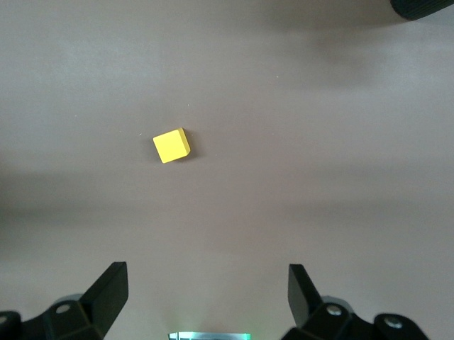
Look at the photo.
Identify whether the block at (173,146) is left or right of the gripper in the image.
Left
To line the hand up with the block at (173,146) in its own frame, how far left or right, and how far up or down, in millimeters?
85 mm to the left, then 66 mm up
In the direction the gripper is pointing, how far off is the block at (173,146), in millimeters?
Approximately 338 mm
